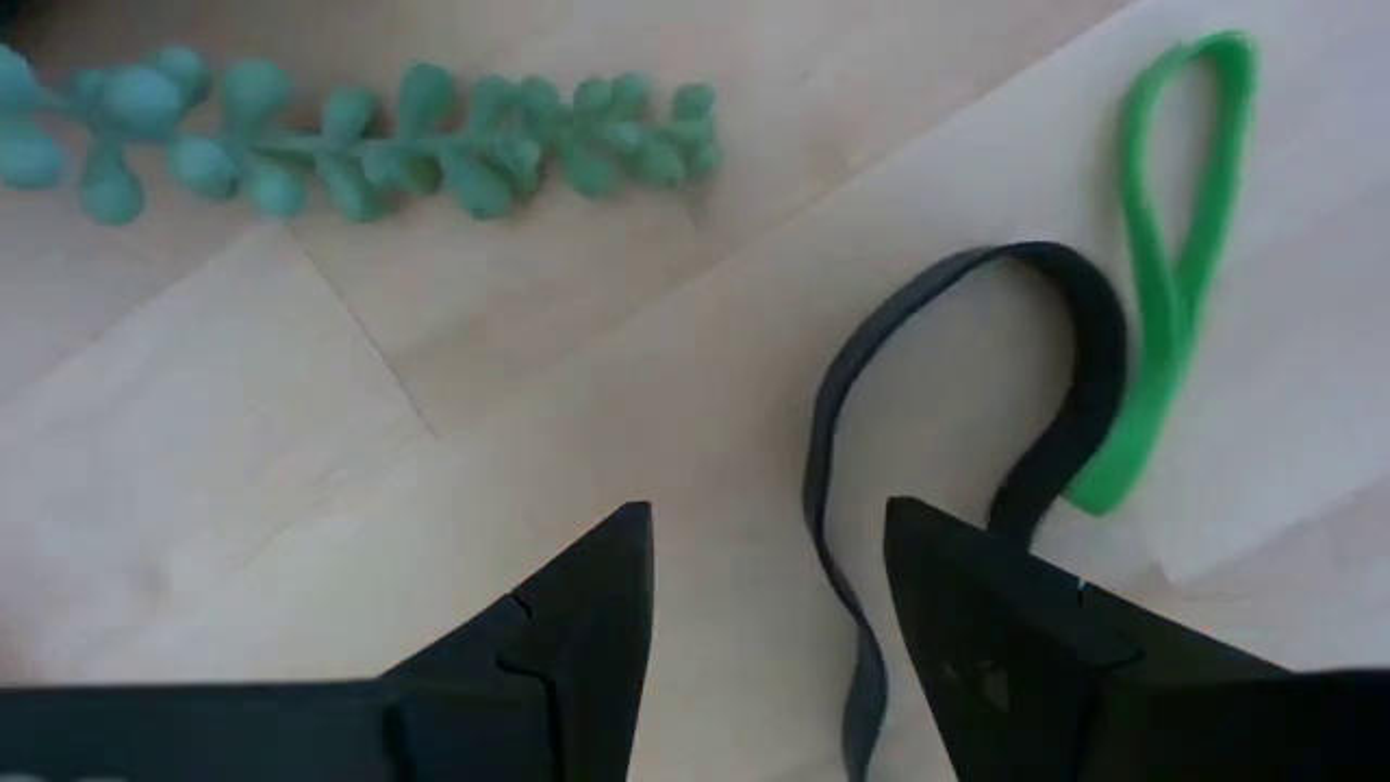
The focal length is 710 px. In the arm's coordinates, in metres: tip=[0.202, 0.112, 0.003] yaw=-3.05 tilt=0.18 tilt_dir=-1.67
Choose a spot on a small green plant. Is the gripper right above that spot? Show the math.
Small green plant: at (481, 159)
Spot straight below the gripper: (751, 479)
Error right in the picture ≈ -0.044 m
Error up in the picture ≈ 0.056 m
Picture right, in the arm's axes = (cos(yaw), sin(yaw)) = (cos(-3.05), sin(-3.05)) = (-0.996, -0.091)
Picture up, in the arm's axes = (-sin(yaw), cos(yaw)) = (0.091, -0.996)
Move = error right · picture right + error up · picture up = -0.044 · (-0.996, -0.091) + 0.056 · (0.091, -0.996) = (0.049, -0.052) m
New position = tip + move = (0.202, 0.112) + (0.049, -0.052) = (0.251, 0.060) m
Length of the move = √(0.049² + (-0.052)²) = 0.071 m
Lined up (within 0.02 m)? 0.071 ≥ 0.02, so no
